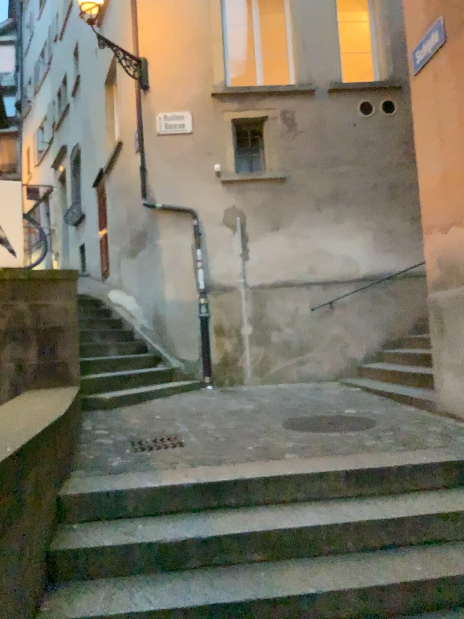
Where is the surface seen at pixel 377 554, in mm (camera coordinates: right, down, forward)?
(671, 1153, 2381)

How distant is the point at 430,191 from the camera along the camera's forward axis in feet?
13.5

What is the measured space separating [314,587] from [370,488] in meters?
0.75

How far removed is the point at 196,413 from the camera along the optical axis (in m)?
4.77

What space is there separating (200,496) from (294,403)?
2.36 m

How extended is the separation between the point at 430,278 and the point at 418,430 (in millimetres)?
1359

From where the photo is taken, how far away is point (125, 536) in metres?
2.40

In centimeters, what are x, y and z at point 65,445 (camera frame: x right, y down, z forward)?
(-88, 76, 275)

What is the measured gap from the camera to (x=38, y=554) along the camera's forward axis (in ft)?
6.98

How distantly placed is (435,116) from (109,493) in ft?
11.6

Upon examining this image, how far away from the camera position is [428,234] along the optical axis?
13.9 ft

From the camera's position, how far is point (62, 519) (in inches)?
98.3

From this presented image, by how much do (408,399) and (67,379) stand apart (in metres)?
3.14

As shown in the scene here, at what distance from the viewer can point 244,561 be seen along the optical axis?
2367 millimetres

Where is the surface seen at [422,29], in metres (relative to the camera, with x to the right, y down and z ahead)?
(1.52, -2.17, 4.11)

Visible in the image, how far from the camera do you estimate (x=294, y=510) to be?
2.58 m

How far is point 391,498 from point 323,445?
66 cm

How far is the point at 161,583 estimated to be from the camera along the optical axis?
7.32 ft
